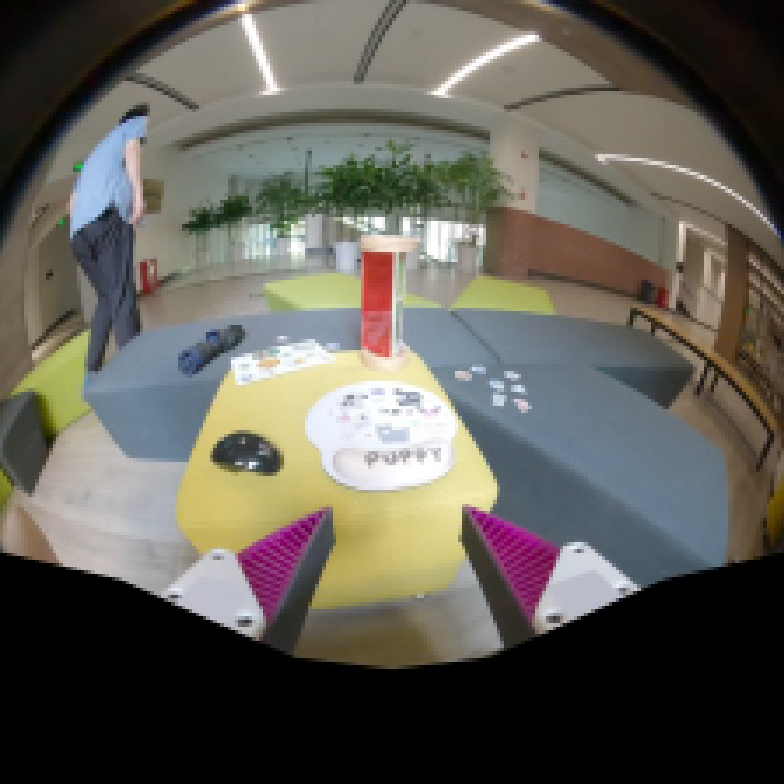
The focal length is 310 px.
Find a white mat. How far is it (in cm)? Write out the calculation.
Location: (379, 432)
Edges: (309, 437), (453, 437)
Size in the image = 453 - 309 = 144 px
Real size: about 19.8 cm
Depth = focal length * real size / size in the image = 310 * 19.8 / 144 = 42.6 cm
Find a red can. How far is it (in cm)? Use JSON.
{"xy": [379, 299], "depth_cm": 53.2}
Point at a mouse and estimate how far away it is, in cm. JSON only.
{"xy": [246, 453], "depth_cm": 34.6}
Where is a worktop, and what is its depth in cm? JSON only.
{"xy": [274, 502], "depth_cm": 31.5}
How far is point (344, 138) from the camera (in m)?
4.62
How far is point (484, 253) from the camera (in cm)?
452.8
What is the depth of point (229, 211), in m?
4.80
